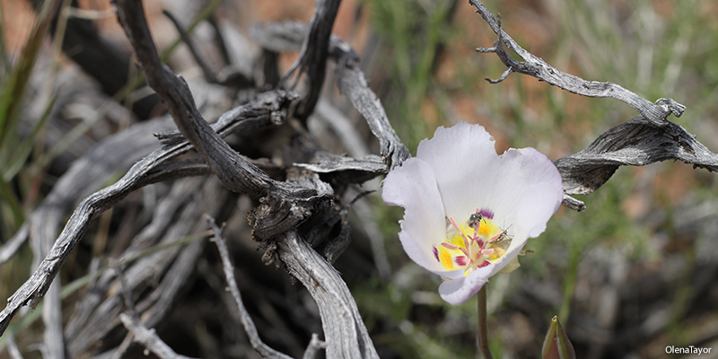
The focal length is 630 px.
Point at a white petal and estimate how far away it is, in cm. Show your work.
Location: (417, 210)
Edges: (406, 161), (433, 271)
Apparent span = √((433 − 406)² + (271 − 161)²) = 113 px
Actual span ≈ 3.1 cm
Distance from the camera = focal length × actual span / apparent span = 630 × 3.1 / 113 = 17.3 cm
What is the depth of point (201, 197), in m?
0.267
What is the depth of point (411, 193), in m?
0.168
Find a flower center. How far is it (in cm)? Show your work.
Location: (472, 243)
Edges: (436, 258), (505, 230)
Apparent span = √((505 − 436)² + (258 − 230)²) = 74 px
Actual span ≈ 2.2 cm
Distance from the camera = focal length × actual span / apparent span = 630 × 2.2 / 74 = 18.7 cm
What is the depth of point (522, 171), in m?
0.173
